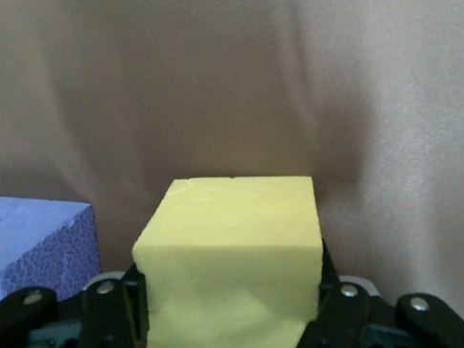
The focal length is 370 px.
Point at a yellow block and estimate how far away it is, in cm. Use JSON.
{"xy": [226, 253], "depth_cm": 11.7}
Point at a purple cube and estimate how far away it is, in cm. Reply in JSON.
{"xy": [13, 243], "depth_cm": 15.9}
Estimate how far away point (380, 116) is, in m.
0.16
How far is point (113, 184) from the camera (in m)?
0.19
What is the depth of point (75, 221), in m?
0.18
